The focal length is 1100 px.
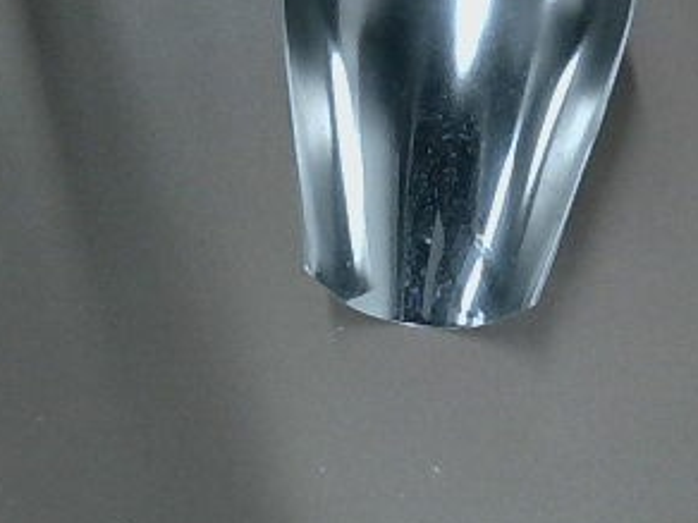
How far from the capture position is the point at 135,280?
0.349 metres

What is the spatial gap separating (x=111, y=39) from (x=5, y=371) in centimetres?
10.7

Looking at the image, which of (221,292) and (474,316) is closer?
(474,316)

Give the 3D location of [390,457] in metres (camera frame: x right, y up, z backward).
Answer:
(0.013, -0.061, -0.341)

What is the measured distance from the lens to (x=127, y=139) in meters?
0.350

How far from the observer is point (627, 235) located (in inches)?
13.16

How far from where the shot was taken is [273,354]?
1.131 feet

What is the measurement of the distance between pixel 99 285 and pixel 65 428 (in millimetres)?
46

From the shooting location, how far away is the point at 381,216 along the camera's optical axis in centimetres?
32.4

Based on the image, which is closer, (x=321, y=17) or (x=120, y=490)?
(x=321, y=17)

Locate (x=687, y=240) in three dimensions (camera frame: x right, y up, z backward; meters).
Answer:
(0.103, 0.007, -0.333)

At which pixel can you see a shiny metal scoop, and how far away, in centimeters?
[460,87], 31.7 centimeters

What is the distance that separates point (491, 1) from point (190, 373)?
0.471 ft

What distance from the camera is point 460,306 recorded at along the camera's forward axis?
32.5 cm

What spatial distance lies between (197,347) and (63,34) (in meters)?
0.103

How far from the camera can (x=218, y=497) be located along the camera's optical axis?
346 mm

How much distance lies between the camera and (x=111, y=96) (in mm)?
350
